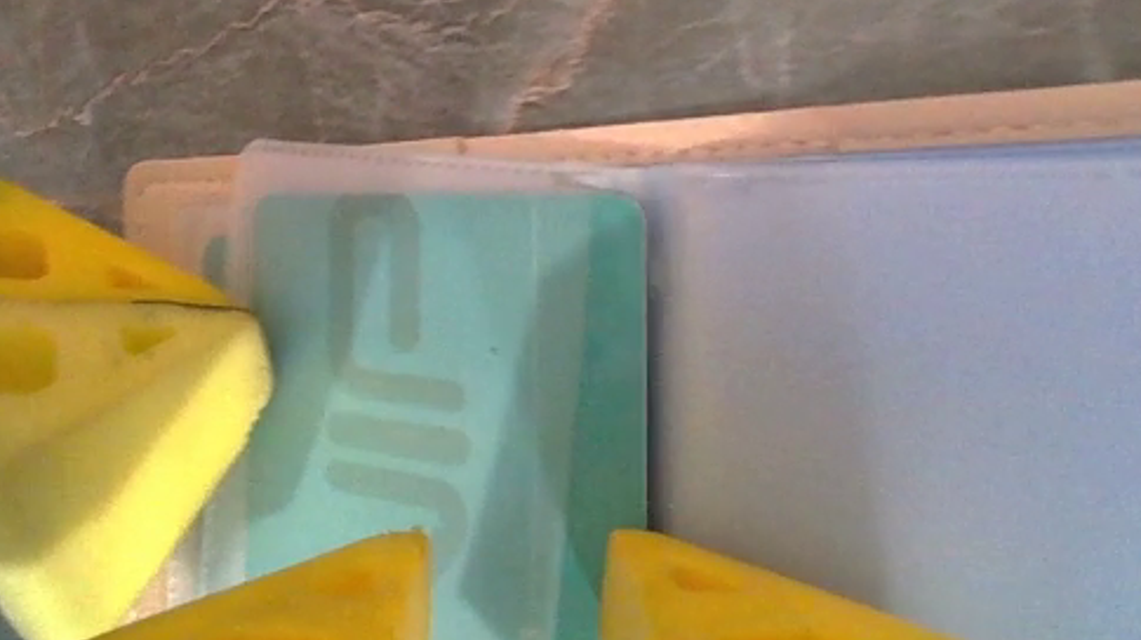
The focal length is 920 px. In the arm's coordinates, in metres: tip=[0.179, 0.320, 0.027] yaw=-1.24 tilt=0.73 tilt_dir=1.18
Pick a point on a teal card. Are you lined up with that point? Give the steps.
Teal card: pixel (441, 382)
Going straight down, the gripper lands at: (554, 559)
Offset right in the image: about -0.014 m
Offset up in the image: about 0.018 m
Image right, in the arm's axes = (cos(yaw), sin(yaw)) = (cos(-1.24), sin(-1.24)) = (0.325, -0.946)
Image up, in the arm's axes = (-sin(yaw), cos(yaw)) = (0.946, 0.325)
Move = offset right * image right + offset up * image up = -0.014 * (0.325, -0.946) + 0.018 * (0.946, 0.325) = (0.012, 0.019) m
Target = tip + move = (0.179, 0.320) + (0.012, 0.019) = (0.191, 0.339) m
Distance to move = sqrt(0.012^2 + 0.019^2) = 0.022 m
Lined up (within 0.02 m)? 0.022 >= 0.02, so no
